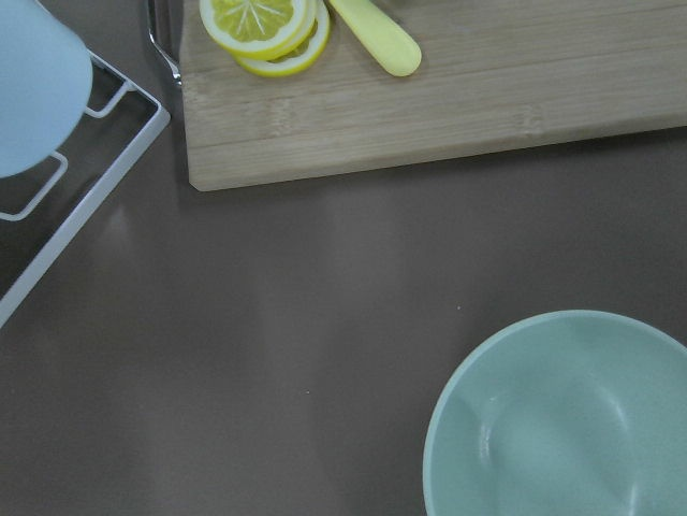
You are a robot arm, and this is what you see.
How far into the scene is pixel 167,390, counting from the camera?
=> around 10.4 inches
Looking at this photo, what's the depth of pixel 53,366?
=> around 10.6 inches
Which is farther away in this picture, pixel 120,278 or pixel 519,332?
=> pixel 120,278
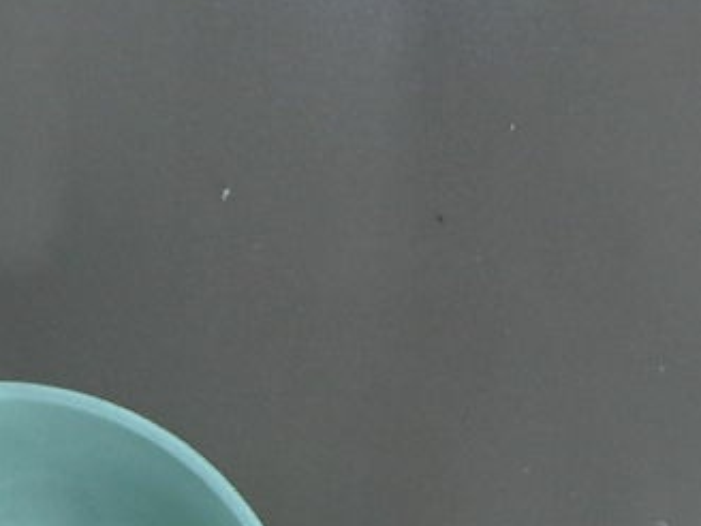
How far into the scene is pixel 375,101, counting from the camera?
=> around 10.6 inches
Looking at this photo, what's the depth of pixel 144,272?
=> around 10.5 inches
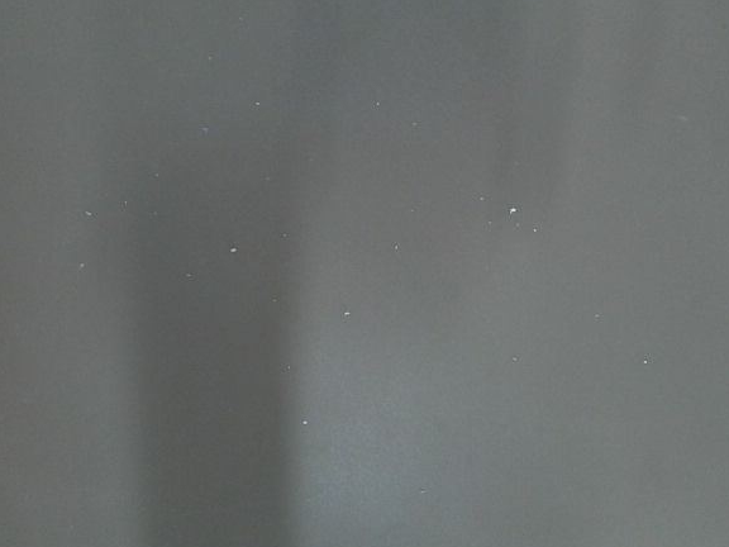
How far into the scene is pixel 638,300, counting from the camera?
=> around 13.6 inches
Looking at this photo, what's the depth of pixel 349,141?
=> around 13.4 inches
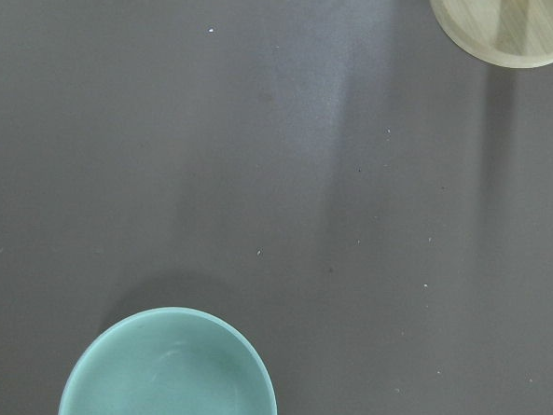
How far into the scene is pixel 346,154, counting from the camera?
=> around 14.3 inches
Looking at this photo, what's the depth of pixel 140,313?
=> around 11.0 inches
